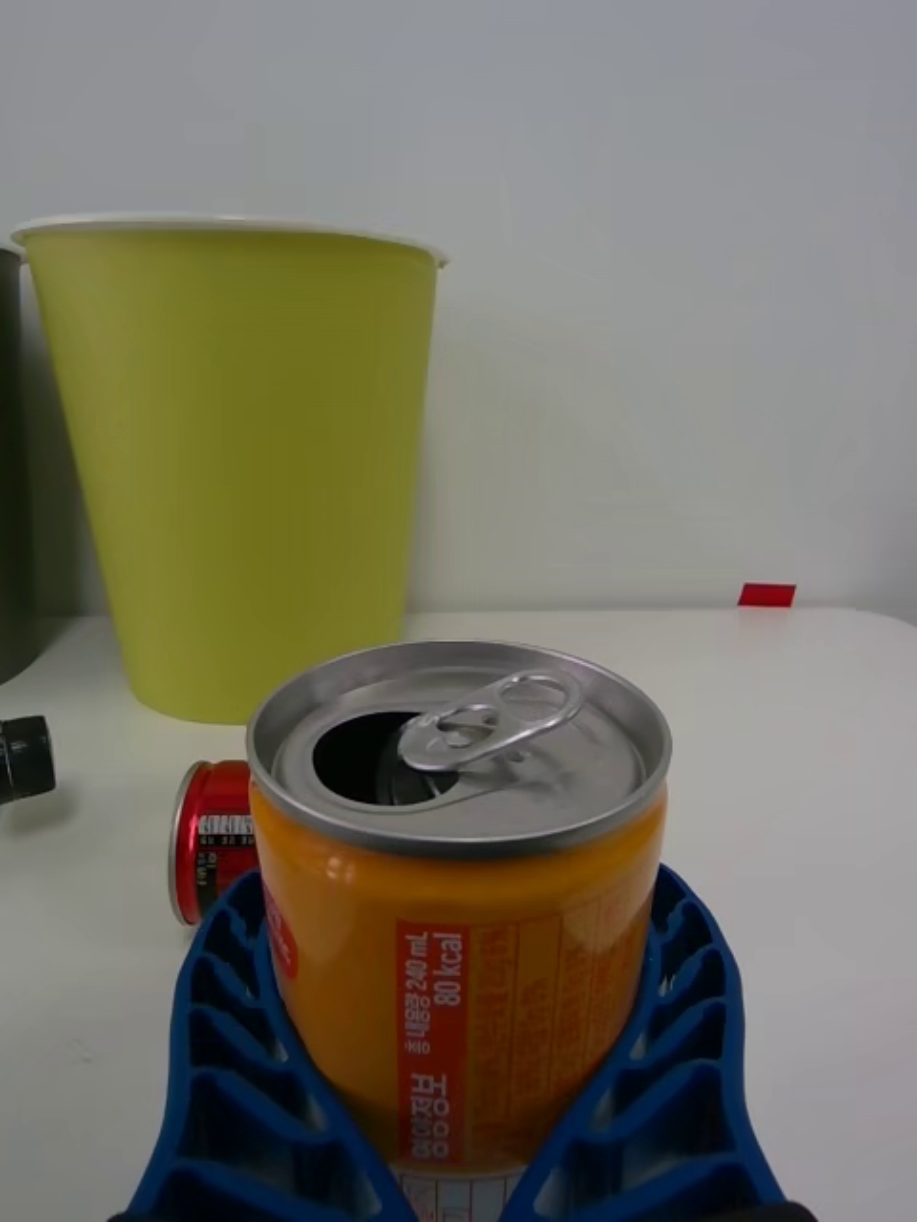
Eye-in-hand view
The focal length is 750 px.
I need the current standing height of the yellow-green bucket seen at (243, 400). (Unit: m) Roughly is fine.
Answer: 0.22
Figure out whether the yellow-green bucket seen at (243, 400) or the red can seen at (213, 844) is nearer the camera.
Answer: red can
